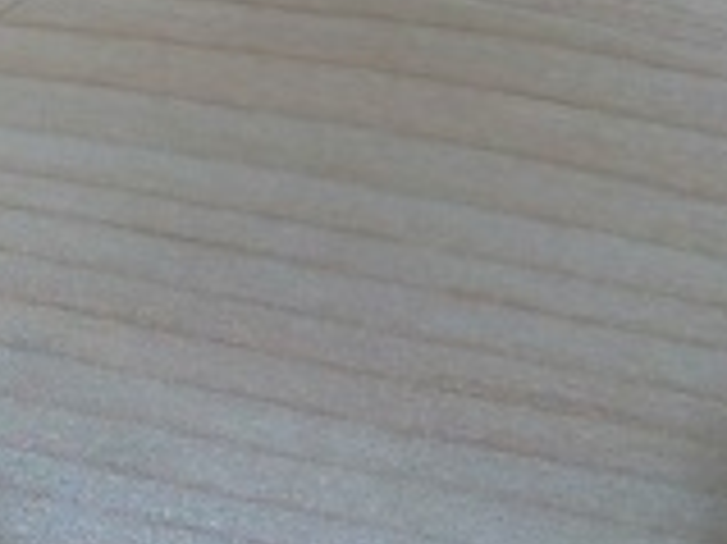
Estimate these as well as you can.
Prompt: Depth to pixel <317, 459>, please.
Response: 0.099 meters.

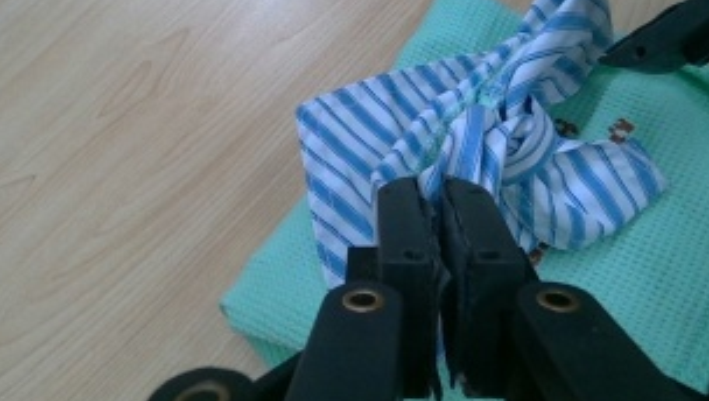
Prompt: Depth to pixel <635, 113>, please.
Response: 0.181 meters.

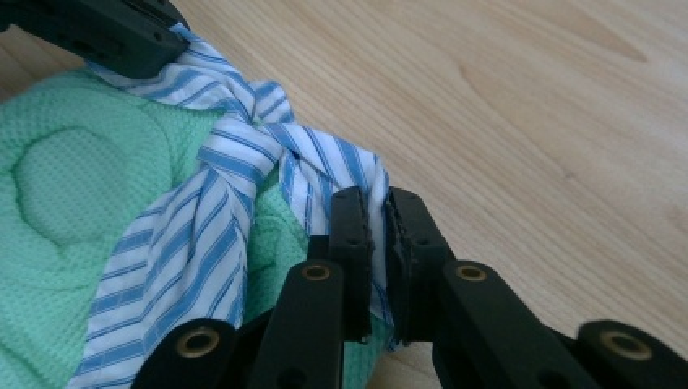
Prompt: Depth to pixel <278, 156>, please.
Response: 0.096 meters.

